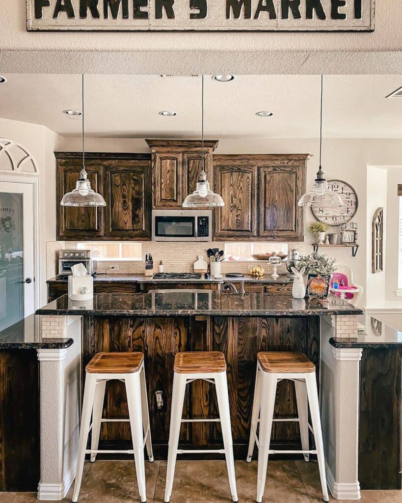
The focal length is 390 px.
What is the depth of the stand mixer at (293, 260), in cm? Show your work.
Endpoints: (297, 248), (288, 272)
Actual span ≈ 33.1 cm
Span in pixels = √((297 − 288)² + (272 − 248)²) = 26 px
Distance from the camera = focal length × actual span ÷ span in pixels = 390 × 33.1 ÷ 26 = 496.5 cm
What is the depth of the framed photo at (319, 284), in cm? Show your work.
Endpoints: (317, 273), (317, 298)
Actual span ≈ 16.7 cm
Span in pixels = 298 − 273 = 25 px
Distance from the camera = focal length × actual span ÷ span in pixels = 390 × 16.7 ÷ 25 = 260.5 cm
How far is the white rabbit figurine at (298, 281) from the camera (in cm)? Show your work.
Endpoints: (296, 268), (297, 299)
Actual span ≈ 21.0 cm
Span in pixels = √((297 − 296)² + (299 − 268)²) = 31 px
Distance from the camera = focal length × actual span ÷ span in pixels = 390 × 21.0 ÷ 31 = 264.2 cm
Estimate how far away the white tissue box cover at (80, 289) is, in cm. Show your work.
Endpoints: (80, 276), (80, 301)
Actual span ≈ 16.9 cm
Span in pixels = 301 − 276 = 25 px
Distance from the camera = focal length × actual span ÷ span in pixels = 390 × 16.9 ÷ 25 = 263.6 cm
